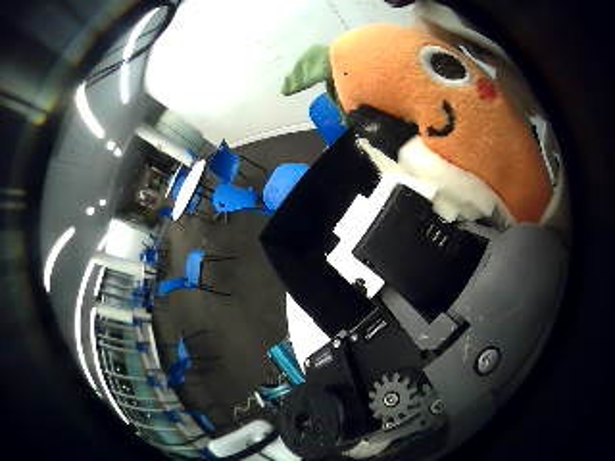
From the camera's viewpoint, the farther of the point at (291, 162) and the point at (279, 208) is the point at (291, 162).
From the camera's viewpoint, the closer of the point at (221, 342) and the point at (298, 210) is the point at (298, 210).
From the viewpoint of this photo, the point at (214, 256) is 1781 mm away.
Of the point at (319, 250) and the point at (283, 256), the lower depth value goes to the point at (283, 256).
